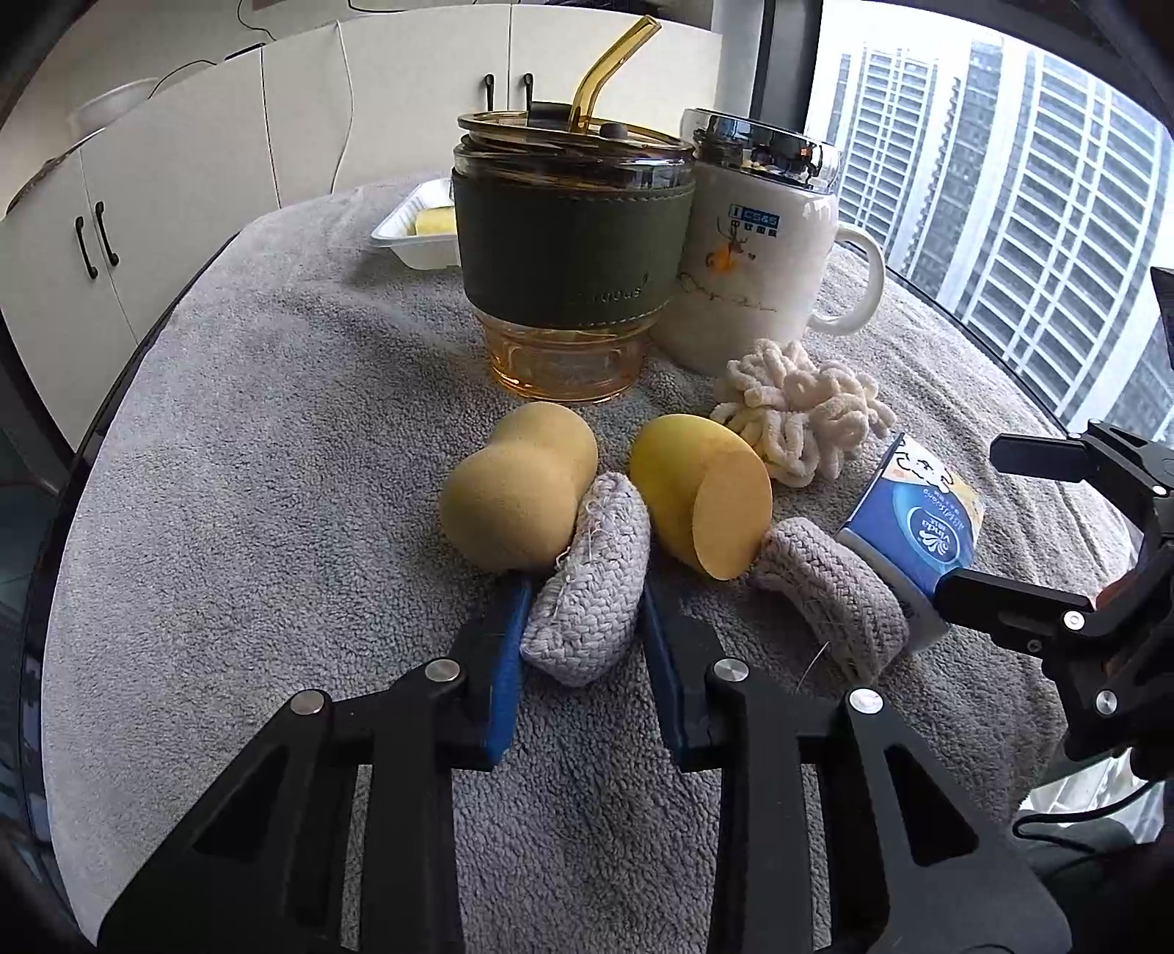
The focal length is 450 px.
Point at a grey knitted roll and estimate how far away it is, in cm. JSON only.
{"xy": [587, 579], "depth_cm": 10.5}
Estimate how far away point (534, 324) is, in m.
0.150
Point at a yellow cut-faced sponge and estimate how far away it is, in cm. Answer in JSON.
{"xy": [698, 494], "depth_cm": 11.5}
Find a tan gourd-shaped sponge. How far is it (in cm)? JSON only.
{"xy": [517, 489], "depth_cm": 11.1}
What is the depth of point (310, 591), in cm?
12.2
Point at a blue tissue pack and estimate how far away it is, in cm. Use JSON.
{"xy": [909, 528], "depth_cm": 11.9}
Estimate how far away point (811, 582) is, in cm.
11.2
